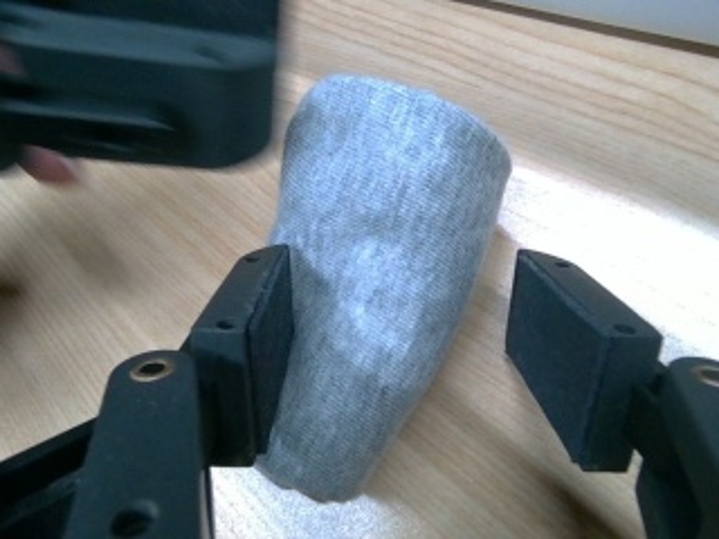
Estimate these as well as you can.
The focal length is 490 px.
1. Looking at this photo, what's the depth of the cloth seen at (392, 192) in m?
About 0.092 meters from the camera.
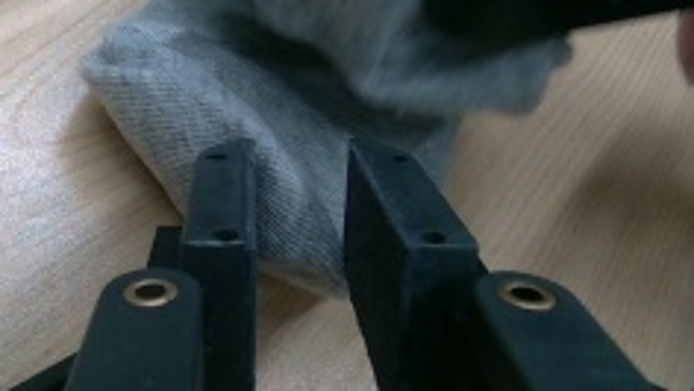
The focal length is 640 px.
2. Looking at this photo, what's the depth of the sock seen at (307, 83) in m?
About 0.120 meters from the camera.
